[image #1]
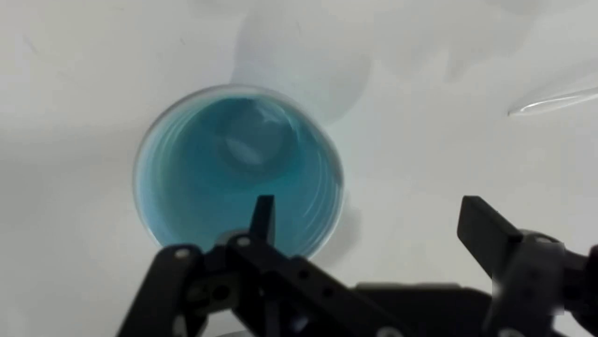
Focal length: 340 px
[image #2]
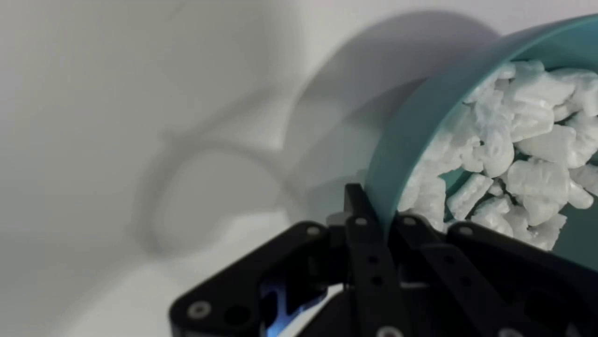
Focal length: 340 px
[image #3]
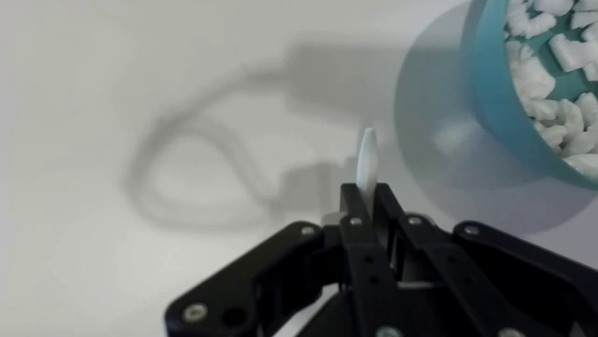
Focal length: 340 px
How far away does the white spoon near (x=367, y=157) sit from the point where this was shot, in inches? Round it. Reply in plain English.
Its depth is about 7 inches.
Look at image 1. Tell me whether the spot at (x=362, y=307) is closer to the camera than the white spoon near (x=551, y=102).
Yes.
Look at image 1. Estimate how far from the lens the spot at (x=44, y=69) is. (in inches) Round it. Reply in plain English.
That's 10 inches.
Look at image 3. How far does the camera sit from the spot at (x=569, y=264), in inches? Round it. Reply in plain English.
Estimated at 4 inches.
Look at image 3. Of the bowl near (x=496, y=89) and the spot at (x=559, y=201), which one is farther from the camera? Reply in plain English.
The spot at (x=559, y=201) is farther.
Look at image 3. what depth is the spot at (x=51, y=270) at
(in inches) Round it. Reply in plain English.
It's about 9 inches away.
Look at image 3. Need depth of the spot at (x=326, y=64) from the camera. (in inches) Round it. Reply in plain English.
Somewhere near 9 inches.
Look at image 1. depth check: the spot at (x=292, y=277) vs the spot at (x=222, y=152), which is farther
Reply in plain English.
I'd go with the spot at (x=222, y=152).
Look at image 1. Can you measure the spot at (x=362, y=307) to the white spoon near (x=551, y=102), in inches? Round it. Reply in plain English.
Just about 12 inches.
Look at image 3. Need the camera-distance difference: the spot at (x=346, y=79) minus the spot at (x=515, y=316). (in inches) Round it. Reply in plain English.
Depth difference is 7 inches.
